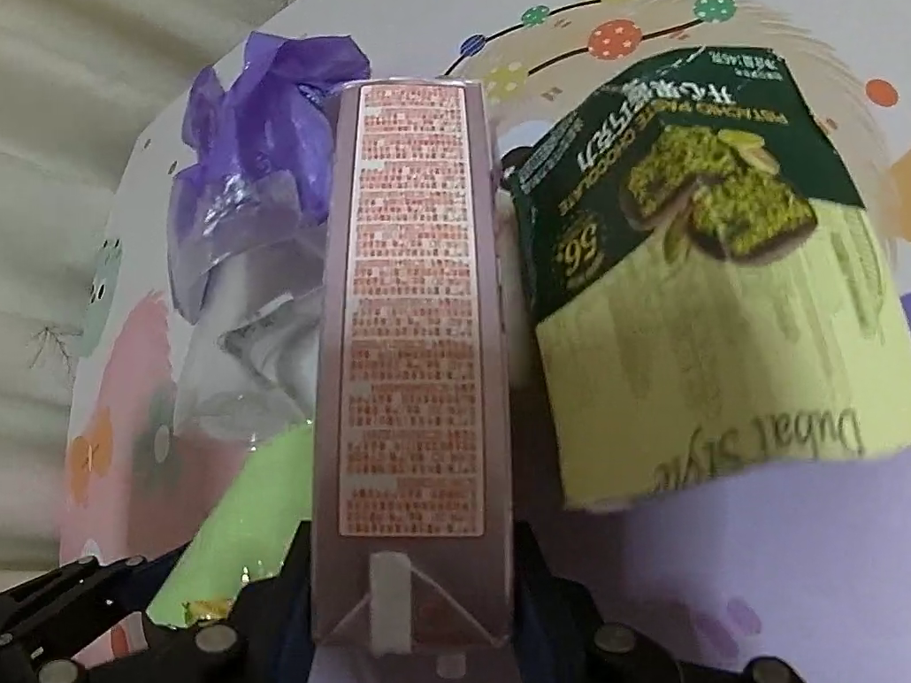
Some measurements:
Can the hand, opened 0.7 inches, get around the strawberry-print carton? No
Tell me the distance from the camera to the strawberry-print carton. 4 inches
